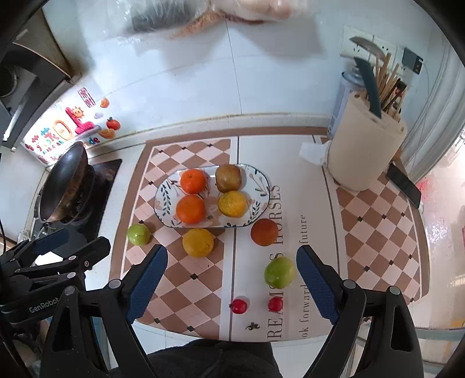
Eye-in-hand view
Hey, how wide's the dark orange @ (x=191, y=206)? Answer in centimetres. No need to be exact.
6 centimetres

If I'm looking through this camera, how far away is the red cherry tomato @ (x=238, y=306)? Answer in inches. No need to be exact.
12 inches

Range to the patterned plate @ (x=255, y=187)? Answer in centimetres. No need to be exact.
41 centimetres

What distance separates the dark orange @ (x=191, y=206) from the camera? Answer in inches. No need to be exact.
14 inches

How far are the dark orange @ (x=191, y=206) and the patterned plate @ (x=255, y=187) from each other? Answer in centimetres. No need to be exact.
15 centimetres

